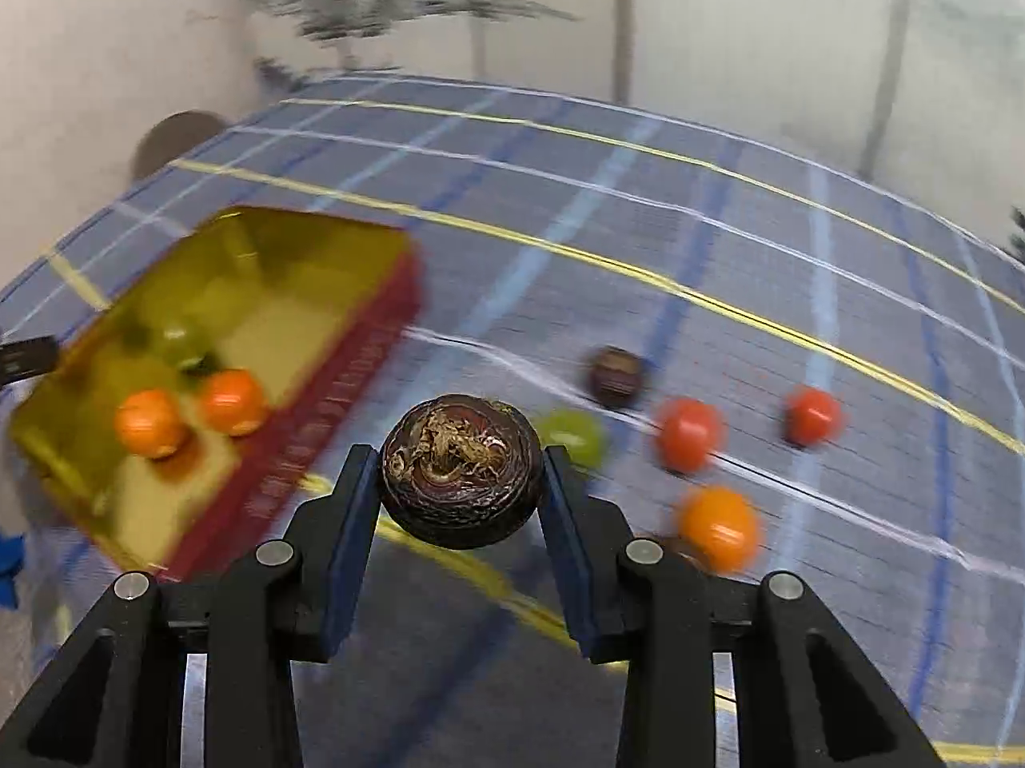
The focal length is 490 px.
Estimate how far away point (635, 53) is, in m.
0.755
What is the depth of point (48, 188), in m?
1.161
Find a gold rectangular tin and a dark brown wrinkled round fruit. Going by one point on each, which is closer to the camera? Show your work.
Gold rectangular tin: at (333, 255), depth ≈ 32.9 cm
Dark brown wrinkled round fruit: at (461, 471), depth ≈ 10.0 cm
Depths: 10.0 < 32.9
Closer to the camera: dark brown wrinkled round fruit
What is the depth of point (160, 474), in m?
0.231
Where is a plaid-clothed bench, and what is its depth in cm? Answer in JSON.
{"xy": [821, 287], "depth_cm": 28.7}
